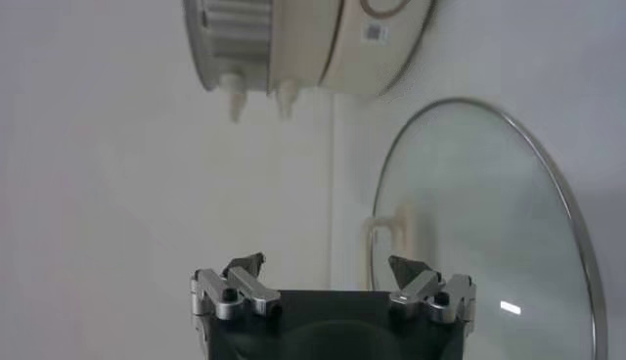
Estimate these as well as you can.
Compare the handle seen at 391,229 with the point at 245,186: which one is closer to the camera? Answer: handle seen at 391,229
Compare the point at 591,337 with the point at 179,176: which one is closer to the camera? Answer: point at 591,337
Compare the point at 534,318 with the point at 460,120: which one is closer to the camera? Answer: point at 534,318
Compare the point at 349,258 with the point at 478,273: which one is closer to the camera? Answer: point at 478,273
Between the handle seen at 391,229 and the point at 591,337, what's the distance, in millimeters? Number only. Answer: 238
What's the length of the vector from the point at 534,318 to the point at 478,273, in millimeters? Number only. Answer: 53
